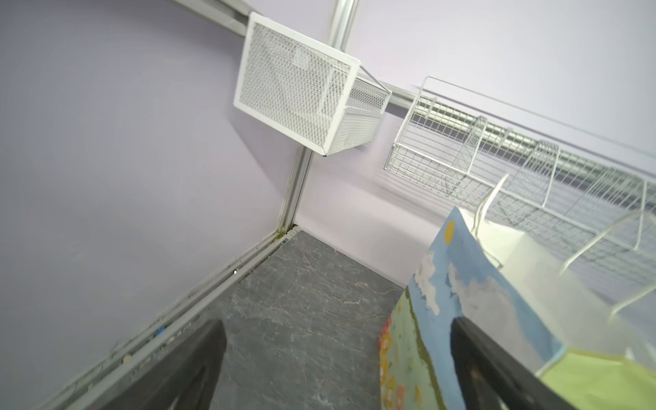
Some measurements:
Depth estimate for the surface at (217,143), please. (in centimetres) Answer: 34.6 centimetres.
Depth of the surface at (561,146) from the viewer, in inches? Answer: 16.6 inches.
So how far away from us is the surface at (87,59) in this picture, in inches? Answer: 7.5 inches.
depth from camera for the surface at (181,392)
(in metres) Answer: 0.072 metres.
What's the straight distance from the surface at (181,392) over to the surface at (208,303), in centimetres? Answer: 35.5 centimetres.
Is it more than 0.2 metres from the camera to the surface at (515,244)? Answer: Yes.
